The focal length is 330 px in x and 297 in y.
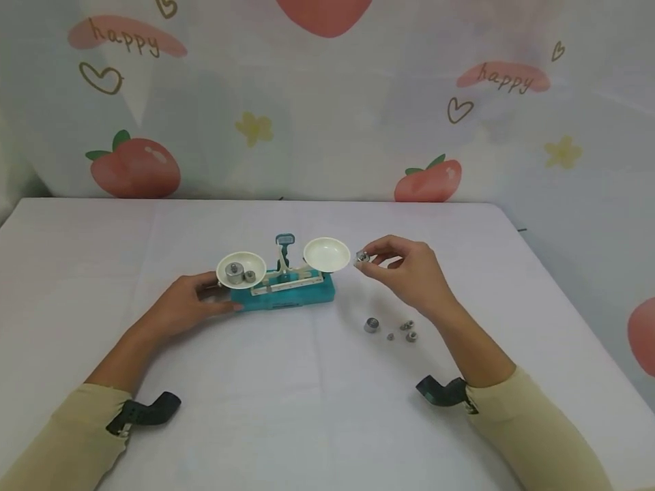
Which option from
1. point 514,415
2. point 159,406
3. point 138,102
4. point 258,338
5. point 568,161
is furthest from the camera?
point 568,161

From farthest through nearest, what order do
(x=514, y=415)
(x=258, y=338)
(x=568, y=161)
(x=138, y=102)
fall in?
(x=568, y=161) > (x=138, y=102) > (x=258, y=338) > (x=514, y=415)

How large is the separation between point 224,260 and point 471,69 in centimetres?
53.0

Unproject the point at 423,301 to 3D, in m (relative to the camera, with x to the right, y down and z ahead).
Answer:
(0.115, 0.076, 0.398)

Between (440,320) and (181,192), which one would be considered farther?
(181,192)

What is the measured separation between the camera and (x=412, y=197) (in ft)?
2.494

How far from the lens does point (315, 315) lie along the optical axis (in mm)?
521

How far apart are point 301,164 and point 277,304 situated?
30.1cm

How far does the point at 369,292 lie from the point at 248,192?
0.353 meters

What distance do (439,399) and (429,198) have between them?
1.667 feet

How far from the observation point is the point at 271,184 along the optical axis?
2.226 ft

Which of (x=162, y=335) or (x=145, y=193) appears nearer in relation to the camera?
(x=162, y=335)

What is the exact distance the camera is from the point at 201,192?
2.301 feet

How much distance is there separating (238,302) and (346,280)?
0.625 ft

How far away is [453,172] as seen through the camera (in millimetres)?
726

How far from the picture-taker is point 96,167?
59.6 cm

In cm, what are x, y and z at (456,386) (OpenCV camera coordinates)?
(15.8, 19.3, 40.6)

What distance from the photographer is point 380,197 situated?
2.419ft

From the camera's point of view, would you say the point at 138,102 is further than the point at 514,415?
Yes

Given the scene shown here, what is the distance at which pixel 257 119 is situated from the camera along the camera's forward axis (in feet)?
1.837

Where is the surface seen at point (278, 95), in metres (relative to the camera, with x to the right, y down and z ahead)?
(-0.078, -0.266, 0.524)

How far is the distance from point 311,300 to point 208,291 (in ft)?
0.542

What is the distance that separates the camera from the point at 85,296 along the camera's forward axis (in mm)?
486
